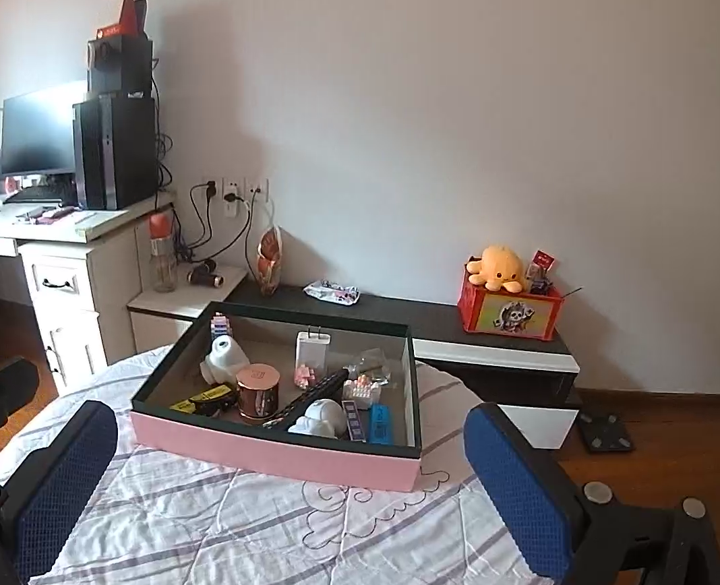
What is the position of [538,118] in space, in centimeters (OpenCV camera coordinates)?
(65.1, -59.5, 127.6)

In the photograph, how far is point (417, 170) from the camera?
1.379 metres

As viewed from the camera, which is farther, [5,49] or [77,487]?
[5,49]

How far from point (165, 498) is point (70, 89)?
1553 mm

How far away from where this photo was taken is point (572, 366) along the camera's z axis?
1.212 m

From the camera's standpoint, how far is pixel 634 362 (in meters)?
1.599

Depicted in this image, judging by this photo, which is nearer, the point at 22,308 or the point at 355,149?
the point at 355,149

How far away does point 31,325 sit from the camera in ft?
5.441

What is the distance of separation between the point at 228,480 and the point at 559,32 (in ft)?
5.263

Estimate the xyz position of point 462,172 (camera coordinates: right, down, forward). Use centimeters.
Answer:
(36.2, -40.8, 136.9)

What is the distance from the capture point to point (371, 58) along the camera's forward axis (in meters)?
1.240

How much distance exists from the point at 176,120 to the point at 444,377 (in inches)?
52.73

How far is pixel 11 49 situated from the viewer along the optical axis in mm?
1197

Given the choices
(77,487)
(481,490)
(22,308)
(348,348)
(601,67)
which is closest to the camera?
(77,487)

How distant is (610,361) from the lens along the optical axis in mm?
1604

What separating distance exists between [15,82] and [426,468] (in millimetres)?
2213

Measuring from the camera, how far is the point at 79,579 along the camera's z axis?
20.9cm

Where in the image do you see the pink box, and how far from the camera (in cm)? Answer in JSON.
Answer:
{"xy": [269, 451], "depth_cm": 35.5}
